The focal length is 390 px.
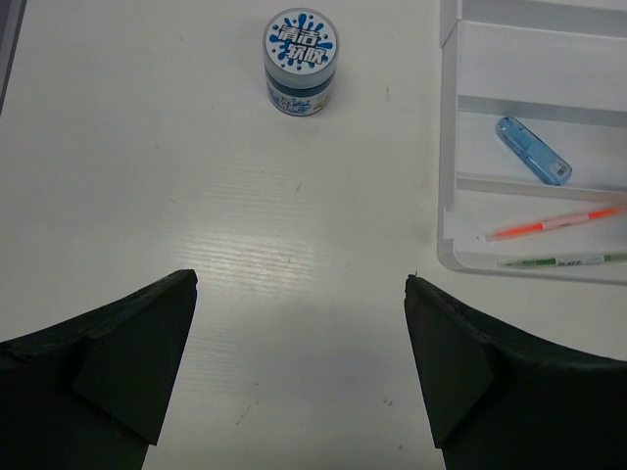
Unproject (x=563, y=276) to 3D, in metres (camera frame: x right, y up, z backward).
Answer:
(0.239, -0.036, -0.364)

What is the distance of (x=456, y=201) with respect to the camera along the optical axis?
36.9cm

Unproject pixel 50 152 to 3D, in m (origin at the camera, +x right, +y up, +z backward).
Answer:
(-0.247, 0.081, -0.358)

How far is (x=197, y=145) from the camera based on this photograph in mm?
366

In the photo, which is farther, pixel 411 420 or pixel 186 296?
pixel 411 420

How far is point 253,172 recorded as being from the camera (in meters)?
0.365

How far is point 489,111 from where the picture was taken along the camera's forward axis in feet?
1.252

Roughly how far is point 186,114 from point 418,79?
23.4 cm

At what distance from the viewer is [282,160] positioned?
1.209 feet

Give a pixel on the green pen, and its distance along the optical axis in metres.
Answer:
(563, 260), 0.365 metres

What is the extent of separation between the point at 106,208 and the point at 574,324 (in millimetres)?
452

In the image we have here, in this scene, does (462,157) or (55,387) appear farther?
(462,157)

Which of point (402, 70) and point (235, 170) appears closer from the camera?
point (235, 170)

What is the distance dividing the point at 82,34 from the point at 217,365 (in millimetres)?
347

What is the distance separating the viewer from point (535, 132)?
38.3 cm

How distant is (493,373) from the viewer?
0.074 metres

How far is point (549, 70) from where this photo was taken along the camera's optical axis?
39.4 cm

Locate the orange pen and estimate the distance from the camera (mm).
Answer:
(554, 223), 365 mm

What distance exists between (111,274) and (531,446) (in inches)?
14.01
